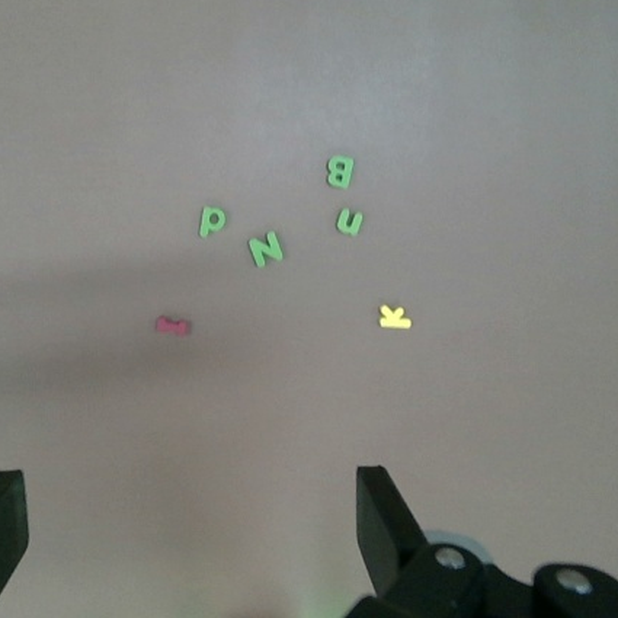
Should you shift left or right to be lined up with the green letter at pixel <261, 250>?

right

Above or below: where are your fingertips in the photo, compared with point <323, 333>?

below

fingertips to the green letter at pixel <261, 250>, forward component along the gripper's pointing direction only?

approximately 0.431 meters

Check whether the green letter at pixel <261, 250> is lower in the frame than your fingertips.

no

